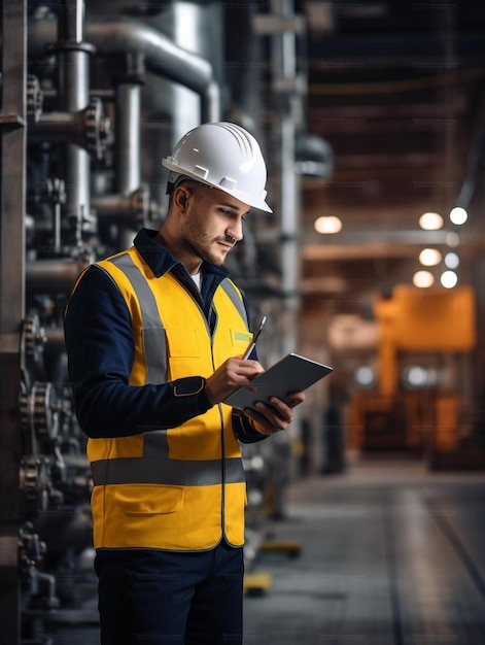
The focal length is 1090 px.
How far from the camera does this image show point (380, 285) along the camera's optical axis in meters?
16.6

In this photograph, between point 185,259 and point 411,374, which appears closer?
point 185,259

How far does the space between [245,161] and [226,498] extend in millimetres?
695

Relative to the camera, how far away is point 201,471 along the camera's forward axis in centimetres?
207

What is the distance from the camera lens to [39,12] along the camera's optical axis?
4504 millimetres

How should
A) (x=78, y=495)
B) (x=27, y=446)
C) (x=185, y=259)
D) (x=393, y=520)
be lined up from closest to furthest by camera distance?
(x=185, y=259)
(x=27, y=446)
(x=78, y=495)
(x=393, y=520)

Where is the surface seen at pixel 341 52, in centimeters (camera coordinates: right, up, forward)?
(116, 317, 1280)

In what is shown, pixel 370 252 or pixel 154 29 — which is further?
pixel 370 252

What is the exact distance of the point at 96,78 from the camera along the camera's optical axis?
4617mm

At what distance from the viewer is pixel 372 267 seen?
85.8 feet

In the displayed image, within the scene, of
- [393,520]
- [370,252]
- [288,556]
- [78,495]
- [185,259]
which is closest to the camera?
[185,259]

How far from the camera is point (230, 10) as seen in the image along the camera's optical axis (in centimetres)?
609

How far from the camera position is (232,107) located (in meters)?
6.36

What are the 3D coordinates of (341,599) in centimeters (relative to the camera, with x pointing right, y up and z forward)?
(49, -138, 547)

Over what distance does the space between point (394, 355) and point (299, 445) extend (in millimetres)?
7284

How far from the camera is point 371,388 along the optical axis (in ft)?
74.6

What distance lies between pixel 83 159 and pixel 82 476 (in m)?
1.20

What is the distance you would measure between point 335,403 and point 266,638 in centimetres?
1269

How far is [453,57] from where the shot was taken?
39.7 ft

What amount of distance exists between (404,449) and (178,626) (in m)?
18.1

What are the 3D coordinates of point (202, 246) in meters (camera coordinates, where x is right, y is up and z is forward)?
(-0.08, 0.15, 2.10)

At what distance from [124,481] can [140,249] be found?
1.51 feet

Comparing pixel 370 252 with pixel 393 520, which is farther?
pixel 370 252
